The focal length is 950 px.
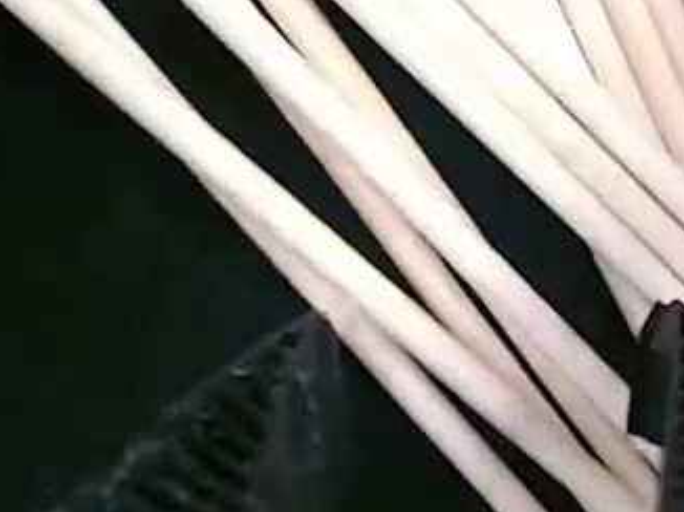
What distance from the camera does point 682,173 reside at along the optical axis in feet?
0.476

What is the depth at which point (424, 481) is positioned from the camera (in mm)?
154

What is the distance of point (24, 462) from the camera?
0.470 ft

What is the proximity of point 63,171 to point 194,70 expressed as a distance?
23mm

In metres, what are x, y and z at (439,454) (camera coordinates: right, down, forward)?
(0.016, 0.032, 0.154)

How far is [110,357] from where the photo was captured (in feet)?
0.467

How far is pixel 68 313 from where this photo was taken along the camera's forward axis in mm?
140

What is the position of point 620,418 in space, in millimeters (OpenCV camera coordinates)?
(45, 27, 154)

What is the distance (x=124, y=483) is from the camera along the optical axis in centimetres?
10.1

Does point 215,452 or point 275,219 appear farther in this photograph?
point 275,219

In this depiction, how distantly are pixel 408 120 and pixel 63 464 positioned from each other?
7.1 cm

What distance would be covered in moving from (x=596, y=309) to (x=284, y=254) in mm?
52

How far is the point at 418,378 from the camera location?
150 mm

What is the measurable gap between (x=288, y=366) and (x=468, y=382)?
0.133 feet

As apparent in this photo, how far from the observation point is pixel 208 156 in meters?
0.136

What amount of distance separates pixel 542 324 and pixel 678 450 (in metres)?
0.052

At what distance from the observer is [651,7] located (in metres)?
0.143

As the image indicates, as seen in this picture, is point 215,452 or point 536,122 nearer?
point 215,452

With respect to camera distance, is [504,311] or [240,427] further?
[504,311]

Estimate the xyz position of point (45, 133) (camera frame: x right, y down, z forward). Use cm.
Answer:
(-4.1, -1.7, 13.5)

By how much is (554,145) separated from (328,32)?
38 millimetres
